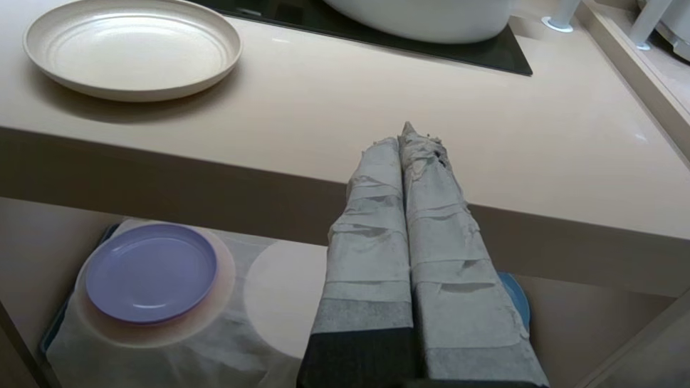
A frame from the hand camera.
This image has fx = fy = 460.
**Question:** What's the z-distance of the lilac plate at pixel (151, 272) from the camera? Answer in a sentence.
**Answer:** The depth of the lilac plate at pixel (151, 272) is 772 millimeters.

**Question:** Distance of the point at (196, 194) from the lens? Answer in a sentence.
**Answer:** Along the camera's viewing axis, the point at (196, 194) is 409 millimeters out.

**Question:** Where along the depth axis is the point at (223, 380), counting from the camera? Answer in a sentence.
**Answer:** Looking through the camera, the point at (223, 380) is about 718 millimeters away.

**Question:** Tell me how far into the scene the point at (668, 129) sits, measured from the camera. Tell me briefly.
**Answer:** The point at (668, 129) sits 555 millimeters from the camera.

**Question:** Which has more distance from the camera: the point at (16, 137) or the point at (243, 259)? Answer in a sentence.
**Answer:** Of the point at (243, 259) and the point at (16, 137), the camera is farther from the point at (243, 259).

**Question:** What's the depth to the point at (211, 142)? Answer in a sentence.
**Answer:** Looking through the camera, the point at (211, 142) is about 401 millimeters away.

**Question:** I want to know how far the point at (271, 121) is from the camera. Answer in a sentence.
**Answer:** Relative to the camera, the point at (271, 121) sits at a depth of 438 millimeters.

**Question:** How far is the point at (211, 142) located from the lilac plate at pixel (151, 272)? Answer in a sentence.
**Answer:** In the real scene, the point at (211, 142) and the lilac plate at pixel (151, 272) are separated by 455 millimeters, point to point.

